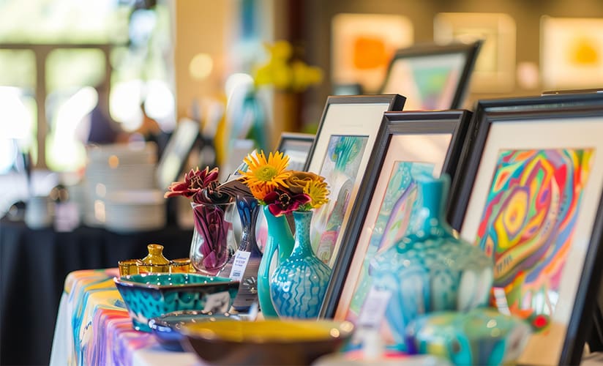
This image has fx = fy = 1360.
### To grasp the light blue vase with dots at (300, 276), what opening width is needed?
approximately 0.09 meters

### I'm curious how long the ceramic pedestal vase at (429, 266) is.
approximately 0.24 meters

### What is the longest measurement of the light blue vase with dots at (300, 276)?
approximately 0.17 meters

